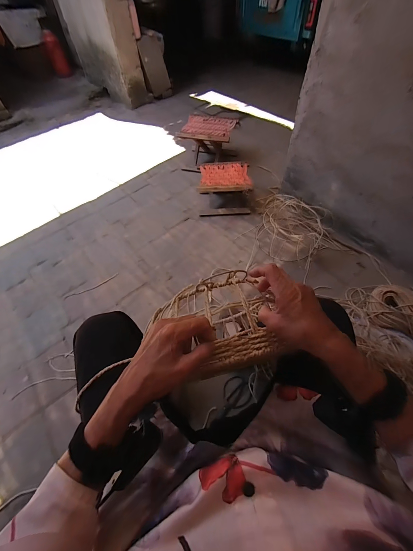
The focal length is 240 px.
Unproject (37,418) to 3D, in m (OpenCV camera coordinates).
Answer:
(-0.580, 0.489, 0.831)

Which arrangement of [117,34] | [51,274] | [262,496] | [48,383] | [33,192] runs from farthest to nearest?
[117,34] → [33,192] → [51,274] → [48,383] → [262,496]

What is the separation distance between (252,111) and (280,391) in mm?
2444

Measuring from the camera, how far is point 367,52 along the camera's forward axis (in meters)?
0.786

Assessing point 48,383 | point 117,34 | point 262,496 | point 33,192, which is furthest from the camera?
point 117,34

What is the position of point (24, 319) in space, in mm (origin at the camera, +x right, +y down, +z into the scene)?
(-791, 190, 1056)

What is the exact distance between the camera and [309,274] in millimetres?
1154

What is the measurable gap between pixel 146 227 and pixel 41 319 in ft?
2.193

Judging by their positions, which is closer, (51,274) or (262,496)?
(262,496)

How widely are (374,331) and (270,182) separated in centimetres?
108.9

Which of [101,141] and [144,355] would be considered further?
[101,141]

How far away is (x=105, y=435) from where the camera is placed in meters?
0.252

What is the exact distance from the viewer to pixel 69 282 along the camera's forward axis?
113.9cm

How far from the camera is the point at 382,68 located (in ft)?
2.567

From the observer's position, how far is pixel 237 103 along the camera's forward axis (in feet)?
7.553

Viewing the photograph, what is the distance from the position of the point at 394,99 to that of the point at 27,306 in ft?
5.388

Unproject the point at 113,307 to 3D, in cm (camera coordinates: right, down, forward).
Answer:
(-40.8, 13.9, 106.7)

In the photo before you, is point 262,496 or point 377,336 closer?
point 262,496

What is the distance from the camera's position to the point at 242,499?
249mm

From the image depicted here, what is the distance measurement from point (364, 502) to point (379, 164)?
1104 mm

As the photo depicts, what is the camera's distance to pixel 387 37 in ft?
2.405

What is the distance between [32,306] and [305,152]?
1.462 m

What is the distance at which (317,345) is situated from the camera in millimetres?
295
